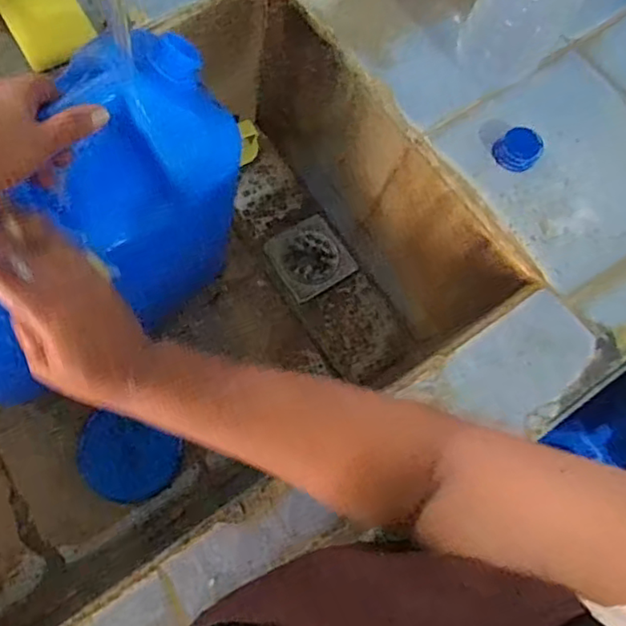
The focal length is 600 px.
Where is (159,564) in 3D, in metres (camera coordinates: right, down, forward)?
(-0.117, 0.181, 0.462)

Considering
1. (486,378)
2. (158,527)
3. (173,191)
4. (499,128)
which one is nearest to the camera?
(173,191)

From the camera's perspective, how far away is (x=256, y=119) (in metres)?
0.856

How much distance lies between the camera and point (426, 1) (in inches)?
24.86

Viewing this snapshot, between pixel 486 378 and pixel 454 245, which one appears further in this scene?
pixel 454 245

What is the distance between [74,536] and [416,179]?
554 mm

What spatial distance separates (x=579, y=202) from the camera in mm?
584

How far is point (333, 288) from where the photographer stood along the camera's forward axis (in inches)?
32.87

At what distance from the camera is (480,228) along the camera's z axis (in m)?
0.586

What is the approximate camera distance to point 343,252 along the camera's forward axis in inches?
33.20

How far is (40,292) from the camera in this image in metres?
0.363

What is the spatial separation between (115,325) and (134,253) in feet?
0.379

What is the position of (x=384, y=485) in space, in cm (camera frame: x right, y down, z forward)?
(3.7, 9.4, 36.9)

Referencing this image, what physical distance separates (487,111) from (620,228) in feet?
0.514

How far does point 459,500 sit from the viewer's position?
344 mm

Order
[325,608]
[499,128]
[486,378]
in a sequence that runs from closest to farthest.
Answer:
[325,608], [486,378], [499,128]

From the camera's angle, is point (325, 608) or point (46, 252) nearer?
point (325, 608)

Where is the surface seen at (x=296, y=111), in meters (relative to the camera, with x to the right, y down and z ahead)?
(-0.023, -0.268, 0.764)

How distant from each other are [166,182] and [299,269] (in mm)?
398

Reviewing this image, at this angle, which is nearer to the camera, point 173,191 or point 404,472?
point 404,472

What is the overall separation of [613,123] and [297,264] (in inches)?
15.85

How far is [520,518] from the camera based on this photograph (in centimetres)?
30.7

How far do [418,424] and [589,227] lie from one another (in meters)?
0.312
